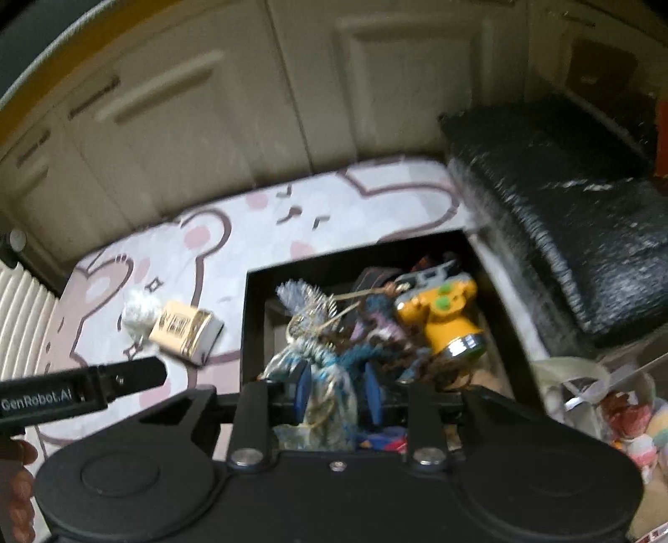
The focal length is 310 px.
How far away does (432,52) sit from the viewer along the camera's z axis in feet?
0.92

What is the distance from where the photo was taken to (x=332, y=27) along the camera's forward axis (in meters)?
0.26

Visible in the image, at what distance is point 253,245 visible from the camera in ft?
1.18

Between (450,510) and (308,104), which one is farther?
(308,104)

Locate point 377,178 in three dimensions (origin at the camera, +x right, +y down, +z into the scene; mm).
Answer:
(57, -124, 399)

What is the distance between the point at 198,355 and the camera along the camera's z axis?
0.27 m

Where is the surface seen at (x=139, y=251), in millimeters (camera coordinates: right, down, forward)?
(-282, -32, 389)

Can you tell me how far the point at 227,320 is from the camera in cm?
30.1

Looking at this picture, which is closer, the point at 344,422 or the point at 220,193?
the point at 344,422

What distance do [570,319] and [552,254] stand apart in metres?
0.05

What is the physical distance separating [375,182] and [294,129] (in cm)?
12.7

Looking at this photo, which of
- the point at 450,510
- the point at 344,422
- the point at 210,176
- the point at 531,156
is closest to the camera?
the point at 450,510

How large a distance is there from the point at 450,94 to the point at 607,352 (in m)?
0.33

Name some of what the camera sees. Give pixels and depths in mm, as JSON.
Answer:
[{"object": "black box", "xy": [251, 318], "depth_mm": 243}, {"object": "drawstring pouch", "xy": [330, 391], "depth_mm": 151}, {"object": "yellow toy", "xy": [443, 314], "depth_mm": 203}]

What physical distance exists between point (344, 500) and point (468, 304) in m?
0.20

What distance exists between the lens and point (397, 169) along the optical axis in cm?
39.9

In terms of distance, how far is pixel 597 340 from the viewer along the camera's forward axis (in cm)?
15.5

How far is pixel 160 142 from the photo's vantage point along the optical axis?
1.194 ft
